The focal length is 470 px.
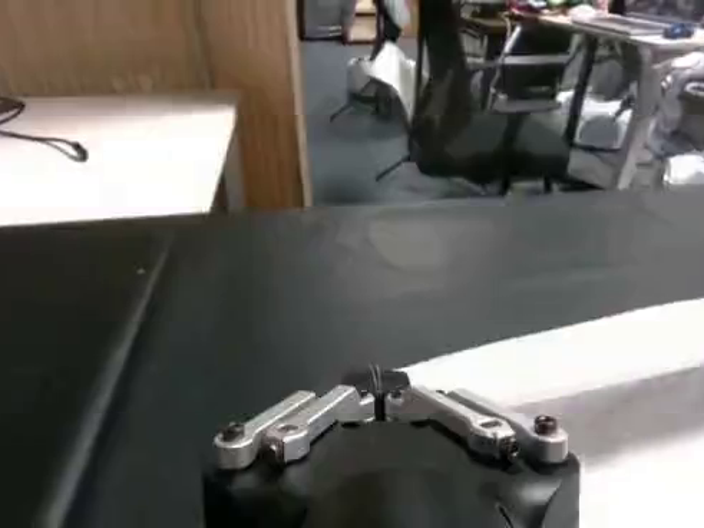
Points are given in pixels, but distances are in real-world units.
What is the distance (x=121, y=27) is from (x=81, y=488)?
1171 mm

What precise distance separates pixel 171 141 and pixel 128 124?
15.1 cm

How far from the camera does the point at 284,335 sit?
1.301 ft

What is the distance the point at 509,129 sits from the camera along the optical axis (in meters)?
1.483

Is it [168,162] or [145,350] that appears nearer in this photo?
[145,350]

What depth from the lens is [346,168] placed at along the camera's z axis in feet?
9.057

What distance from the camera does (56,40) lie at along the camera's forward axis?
111.2 centimetres

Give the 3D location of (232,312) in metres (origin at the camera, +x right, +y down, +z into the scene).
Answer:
(-0.106, 0.043, 0.421)

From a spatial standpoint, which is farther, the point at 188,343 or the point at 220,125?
the point at 220,125

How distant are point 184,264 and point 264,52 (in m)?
0.635

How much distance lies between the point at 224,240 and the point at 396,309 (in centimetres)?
21.4

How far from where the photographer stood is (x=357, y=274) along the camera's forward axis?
463mm

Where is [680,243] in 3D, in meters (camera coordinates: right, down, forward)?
(0.347, -0.022, 0.497)

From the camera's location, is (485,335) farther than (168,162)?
No

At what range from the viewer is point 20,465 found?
298mm

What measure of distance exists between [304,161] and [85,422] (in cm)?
78.3

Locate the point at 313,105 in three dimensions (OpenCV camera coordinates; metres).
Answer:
(-0.308, -1.256, 3.753)

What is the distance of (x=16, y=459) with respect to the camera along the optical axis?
0.985 ft

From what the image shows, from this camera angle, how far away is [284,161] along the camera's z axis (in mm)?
1056

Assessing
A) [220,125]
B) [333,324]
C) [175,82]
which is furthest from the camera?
[175,82]

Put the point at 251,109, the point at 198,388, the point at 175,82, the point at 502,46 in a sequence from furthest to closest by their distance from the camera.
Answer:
the point at 502,46 > the point at 175,82 > the point at 251,109 > the point at 198,388

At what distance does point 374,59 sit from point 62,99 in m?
2.592

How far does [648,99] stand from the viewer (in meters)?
1.650
